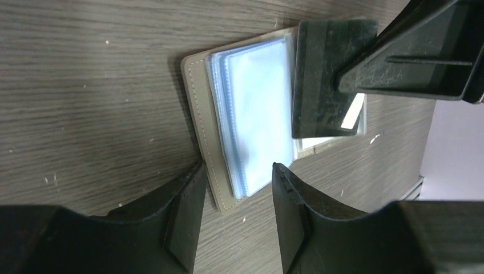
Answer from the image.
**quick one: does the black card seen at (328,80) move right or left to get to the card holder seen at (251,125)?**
left

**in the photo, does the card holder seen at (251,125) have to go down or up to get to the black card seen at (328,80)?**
up

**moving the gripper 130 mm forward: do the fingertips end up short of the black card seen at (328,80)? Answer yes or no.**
No

